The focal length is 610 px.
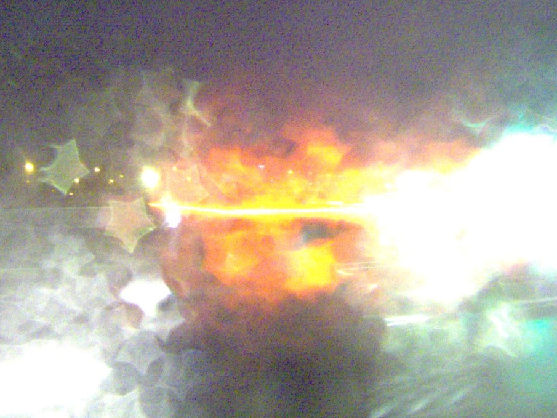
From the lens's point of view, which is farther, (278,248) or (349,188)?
(349,188)

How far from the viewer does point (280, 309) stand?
3516 mm

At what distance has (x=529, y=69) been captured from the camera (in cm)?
1470

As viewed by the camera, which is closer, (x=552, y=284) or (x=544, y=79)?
(x=552, y=284)

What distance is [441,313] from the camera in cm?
437

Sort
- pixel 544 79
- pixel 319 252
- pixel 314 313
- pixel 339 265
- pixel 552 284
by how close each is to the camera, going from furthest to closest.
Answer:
pixel 544 79, pixel 552 284, pixel 339 265, pixel 319 252, pixel 314 313

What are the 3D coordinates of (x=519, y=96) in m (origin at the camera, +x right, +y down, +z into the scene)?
(5.60, -2.55, 15.46)

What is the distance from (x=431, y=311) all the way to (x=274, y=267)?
1426mm

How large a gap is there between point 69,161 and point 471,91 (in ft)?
33.6

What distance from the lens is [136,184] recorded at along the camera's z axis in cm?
1518

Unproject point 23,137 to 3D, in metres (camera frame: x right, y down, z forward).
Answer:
(-4.73, -1.27, 10.65)

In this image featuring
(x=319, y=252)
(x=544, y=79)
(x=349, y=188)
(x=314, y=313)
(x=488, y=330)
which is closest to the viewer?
(x=314, y=313)

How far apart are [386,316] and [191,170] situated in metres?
9.20

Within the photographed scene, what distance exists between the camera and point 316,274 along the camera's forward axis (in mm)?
4398

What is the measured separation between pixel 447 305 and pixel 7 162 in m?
9.45

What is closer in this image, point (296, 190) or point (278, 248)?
point (278, 248)

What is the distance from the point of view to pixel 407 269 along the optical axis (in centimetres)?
530

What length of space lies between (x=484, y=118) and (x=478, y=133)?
0.44 metres

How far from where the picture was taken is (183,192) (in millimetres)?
12723

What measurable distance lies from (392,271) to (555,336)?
4.63 m

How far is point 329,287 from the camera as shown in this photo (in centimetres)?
370

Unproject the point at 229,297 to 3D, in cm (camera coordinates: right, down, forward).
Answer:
(-31, 51, 368)

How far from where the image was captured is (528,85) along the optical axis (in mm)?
15281
